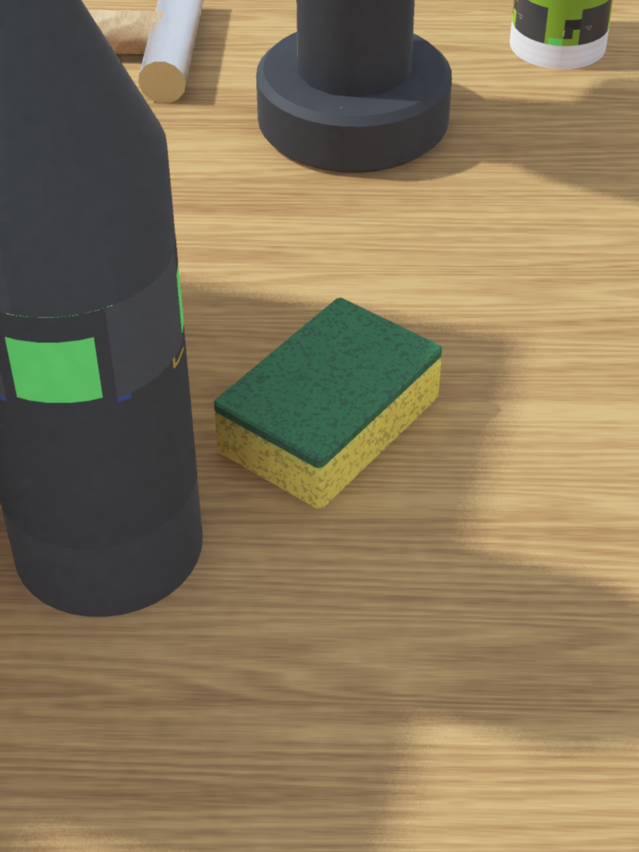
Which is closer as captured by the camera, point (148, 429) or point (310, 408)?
point (148, 429)

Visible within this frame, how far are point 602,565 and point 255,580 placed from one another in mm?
138

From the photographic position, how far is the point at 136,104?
434 mm

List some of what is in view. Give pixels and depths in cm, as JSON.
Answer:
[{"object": "sponge", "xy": [328, 401], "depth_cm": 59.2}]

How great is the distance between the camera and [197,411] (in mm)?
632

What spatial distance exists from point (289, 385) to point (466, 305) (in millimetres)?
125

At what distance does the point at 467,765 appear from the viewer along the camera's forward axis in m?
0.503

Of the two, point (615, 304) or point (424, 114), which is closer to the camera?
point (615, 304)

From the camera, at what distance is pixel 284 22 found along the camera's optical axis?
2.884 feet

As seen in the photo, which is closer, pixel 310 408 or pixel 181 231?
pixel 310 408

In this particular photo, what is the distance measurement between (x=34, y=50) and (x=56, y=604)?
0.229 m

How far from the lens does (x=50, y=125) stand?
1.350 feet

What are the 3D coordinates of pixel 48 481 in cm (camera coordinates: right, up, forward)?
(-9.4, -1.9, 49.9)

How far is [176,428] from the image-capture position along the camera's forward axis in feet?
1.673

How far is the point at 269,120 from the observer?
30.18 inches

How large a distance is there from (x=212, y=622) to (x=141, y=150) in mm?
197

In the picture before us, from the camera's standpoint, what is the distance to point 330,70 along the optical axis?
2.440 feet

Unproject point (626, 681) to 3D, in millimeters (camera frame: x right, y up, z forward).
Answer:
(113, -94, 528)
